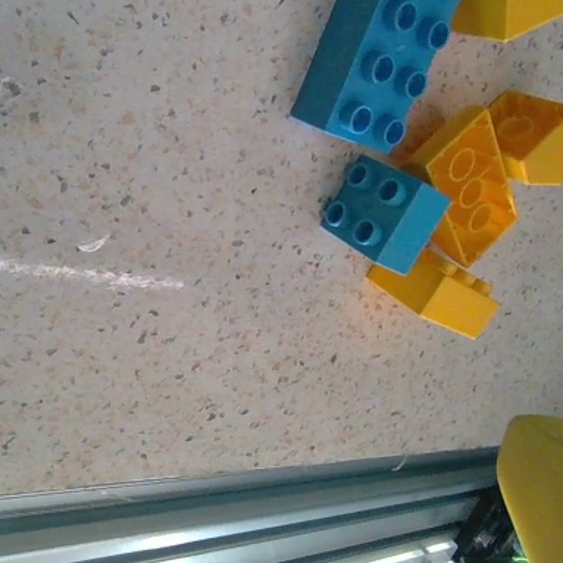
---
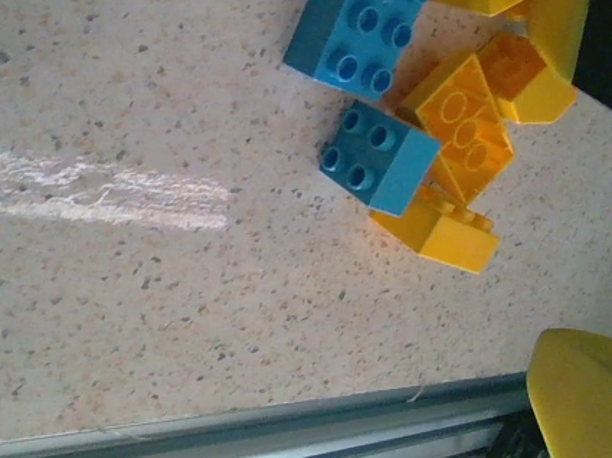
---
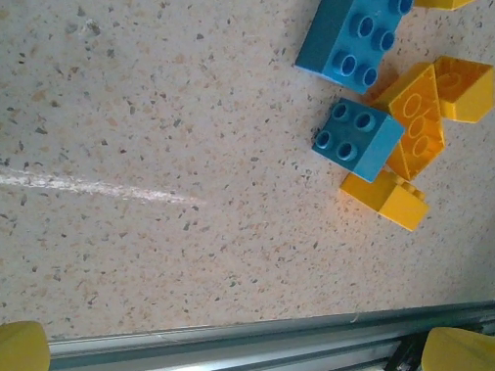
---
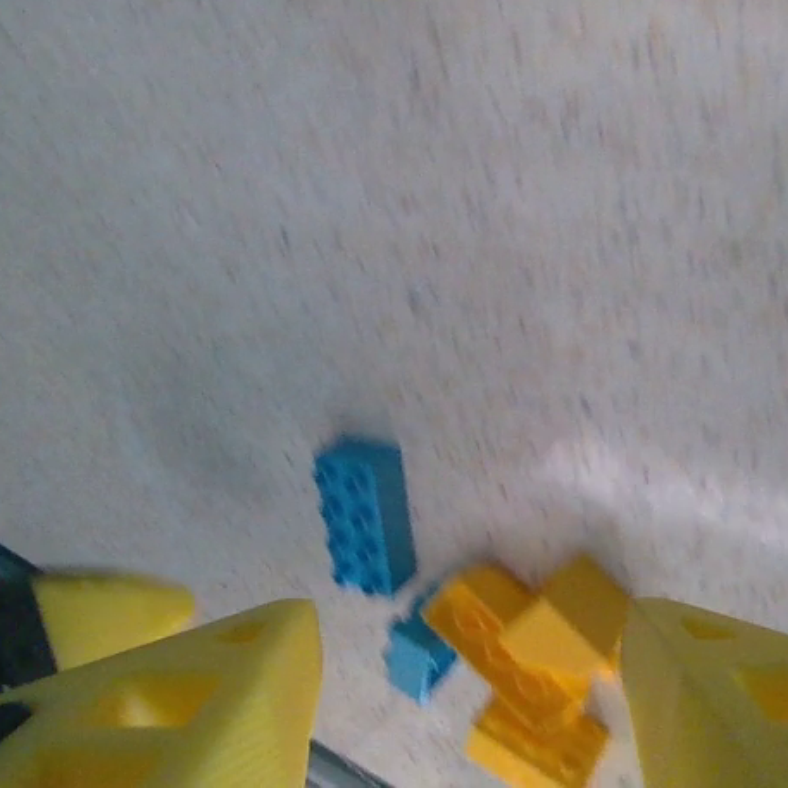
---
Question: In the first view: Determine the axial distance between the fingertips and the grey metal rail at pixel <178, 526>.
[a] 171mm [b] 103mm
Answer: [b] 103mm

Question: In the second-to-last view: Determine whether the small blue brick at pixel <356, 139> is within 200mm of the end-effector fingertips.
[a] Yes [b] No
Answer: [a] Yes

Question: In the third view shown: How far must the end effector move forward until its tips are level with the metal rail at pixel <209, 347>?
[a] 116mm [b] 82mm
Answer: [a] 116mm

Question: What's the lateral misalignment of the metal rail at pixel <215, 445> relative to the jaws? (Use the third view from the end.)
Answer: Left by 17mm.

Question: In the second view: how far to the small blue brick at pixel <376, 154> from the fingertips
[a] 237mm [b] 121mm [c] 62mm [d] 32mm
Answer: [b] 121mm

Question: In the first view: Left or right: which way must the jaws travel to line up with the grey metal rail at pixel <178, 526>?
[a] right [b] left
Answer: [b] left

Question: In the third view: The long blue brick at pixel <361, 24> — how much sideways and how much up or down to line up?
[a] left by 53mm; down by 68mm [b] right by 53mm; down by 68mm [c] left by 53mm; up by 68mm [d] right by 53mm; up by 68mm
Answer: [d] right by 53mm; up by 68mm

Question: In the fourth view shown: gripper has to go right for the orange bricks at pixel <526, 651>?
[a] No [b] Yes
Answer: [b] Yes

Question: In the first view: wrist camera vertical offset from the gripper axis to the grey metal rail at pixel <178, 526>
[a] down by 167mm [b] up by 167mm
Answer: [a] down by 167mm

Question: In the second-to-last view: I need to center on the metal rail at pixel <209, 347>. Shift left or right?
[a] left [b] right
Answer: [a] left

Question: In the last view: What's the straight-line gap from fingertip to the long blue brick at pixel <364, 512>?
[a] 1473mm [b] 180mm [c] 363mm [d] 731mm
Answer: [b] 180mm

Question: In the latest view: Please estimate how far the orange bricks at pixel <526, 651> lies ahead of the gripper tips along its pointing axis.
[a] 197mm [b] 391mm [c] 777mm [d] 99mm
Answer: [d] 99mm

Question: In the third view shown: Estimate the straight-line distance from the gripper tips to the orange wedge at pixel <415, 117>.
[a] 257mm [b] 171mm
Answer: [b] 171mm

